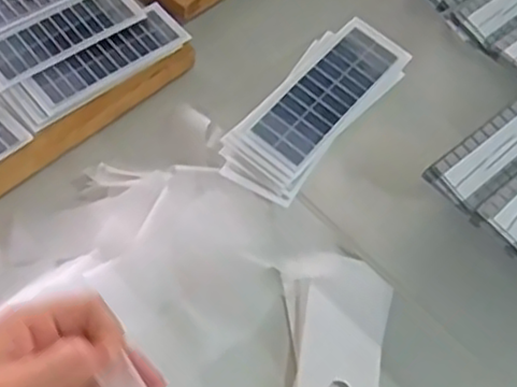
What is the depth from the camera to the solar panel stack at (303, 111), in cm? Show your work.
Edges: (380, 32), (244, 185)
Physical size parallel to the image plane ~ 14.2 cm
Size in the image = sqrt((380 - 244)**2 + (185 - 32)**2) = 205 px
Focal length ~ 720 px
Depth = focal length * physical size / size in the image = 720 * 14.2 / 205 = 49.9 cm
